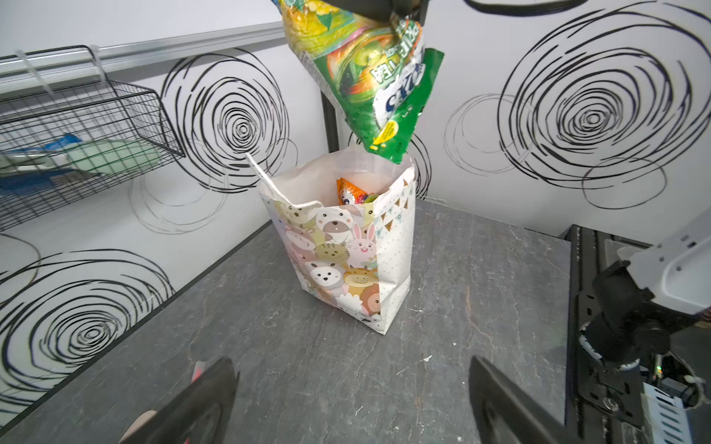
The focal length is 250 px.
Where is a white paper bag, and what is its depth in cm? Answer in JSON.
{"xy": [349, 244], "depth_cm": 33.7}
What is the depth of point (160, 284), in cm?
56.9
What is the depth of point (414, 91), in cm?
22.1
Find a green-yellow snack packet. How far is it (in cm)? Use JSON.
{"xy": [369, 62], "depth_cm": 18.8}
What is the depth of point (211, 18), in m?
0.497
